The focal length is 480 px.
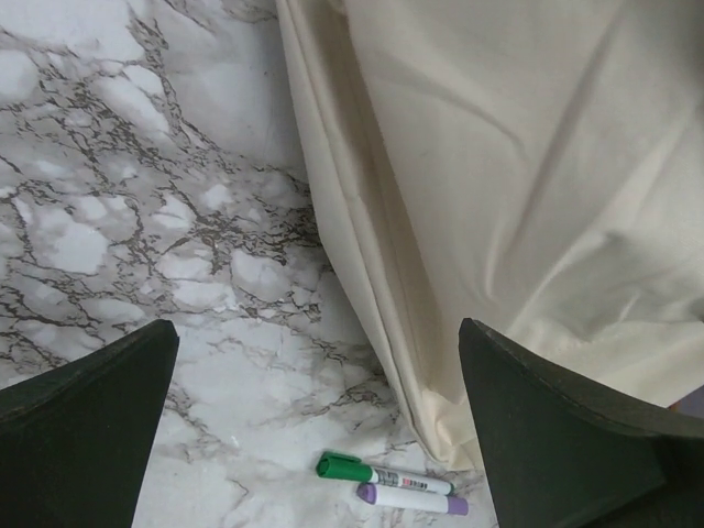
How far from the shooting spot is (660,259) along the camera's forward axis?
0.188m

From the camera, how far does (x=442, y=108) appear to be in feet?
0.579

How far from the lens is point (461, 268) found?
204mm

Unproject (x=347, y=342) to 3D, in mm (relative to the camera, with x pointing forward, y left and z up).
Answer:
(302, 3, -50)

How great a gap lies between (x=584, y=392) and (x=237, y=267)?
0.191m

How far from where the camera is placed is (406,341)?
0.230 meters

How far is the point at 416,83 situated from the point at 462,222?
5.7 centimetres

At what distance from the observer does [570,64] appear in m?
0.164

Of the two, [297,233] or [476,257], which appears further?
[297,233]

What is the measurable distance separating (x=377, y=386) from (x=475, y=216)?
0.551 ft

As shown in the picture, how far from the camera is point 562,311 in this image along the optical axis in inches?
8.45

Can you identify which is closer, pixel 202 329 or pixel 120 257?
pixel 120 257

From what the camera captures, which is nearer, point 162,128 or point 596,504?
point 596,504

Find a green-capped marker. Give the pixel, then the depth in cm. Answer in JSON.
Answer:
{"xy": [383, 473], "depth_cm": 31.5}

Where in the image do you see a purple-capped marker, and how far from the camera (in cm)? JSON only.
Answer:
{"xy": [413, 498], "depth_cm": 33.6}

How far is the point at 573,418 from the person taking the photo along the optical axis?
0.079m

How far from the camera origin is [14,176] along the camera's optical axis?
181 mm

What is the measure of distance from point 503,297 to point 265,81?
166 millimetres

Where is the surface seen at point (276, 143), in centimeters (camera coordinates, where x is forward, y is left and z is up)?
(26.2, 4.2, 6.6)
